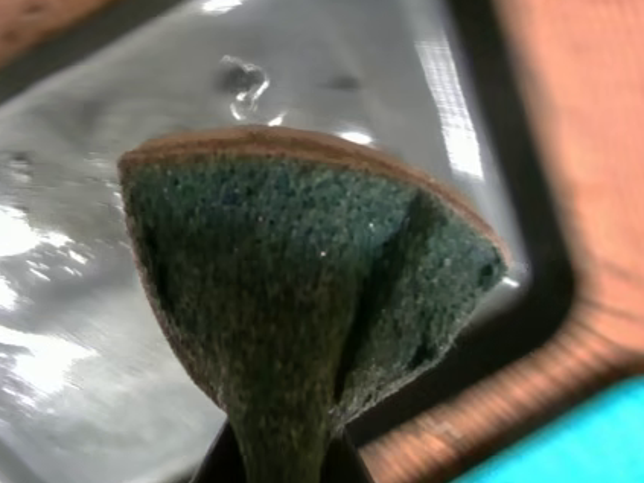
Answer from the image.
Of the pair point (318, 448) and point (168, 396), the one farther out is point (168, 396).
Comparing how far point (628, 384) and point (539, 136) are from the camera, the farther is point (628, 384).
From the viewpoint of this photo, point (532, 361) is 10.2 inches away.
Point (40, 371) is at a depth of 7.5 inches.
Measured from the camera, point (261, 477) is 2.5 inches away.
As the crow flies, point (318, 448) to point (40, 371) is 6.7 inches.
